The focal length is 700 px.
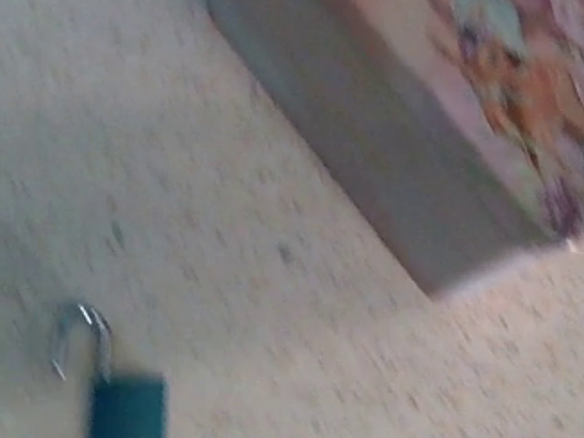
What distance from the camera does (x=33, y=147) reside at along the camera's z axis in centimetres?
27.2

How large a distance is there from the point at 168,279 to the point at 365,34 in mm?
115

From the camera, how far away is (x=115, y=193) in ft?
0.90

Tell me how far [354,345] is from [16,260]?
12.8 cm

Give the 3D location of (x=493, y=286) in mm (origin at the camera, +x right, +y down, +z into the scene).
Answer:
(89, 30, 300)

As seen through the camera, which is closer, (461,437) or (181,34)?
(461,437)

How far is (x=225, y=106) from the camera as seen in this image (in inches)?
11.77

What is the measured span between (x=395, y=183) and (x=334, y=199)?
40 millimetres

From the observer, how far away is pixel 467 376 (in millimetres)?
282

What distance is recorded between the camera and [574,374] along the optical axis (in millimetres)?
295

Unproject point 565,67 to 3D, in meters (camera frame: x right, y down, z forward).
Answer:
(0.098, -0.054, 0.241)

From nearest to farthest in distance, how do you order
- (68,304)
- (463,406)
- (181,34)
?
(68,304) < (463,406) < (181,34)

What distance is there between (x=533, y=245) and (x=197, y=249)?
0.13 meters

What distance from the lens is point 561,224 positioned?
0.701 feet

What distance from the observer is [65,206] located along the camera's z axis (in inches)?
10.49

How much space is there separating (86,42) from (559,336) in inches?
9.36

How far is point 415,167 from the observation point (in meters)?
0.25

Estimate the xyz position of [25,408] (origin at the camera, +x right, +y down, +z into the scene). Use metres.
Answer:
(-0.088, 0.063, 0.239)

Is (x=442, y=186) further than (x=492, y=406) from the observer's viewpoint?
No

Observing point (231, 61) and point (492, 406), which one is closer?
point (492, 406)

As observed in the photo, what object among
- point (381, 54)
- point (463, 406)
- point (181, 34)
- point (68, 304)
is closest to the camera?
point (381, 54)

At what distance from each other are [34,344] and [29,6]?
5.39 inches

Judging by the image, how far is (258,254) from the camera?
0.913 ft
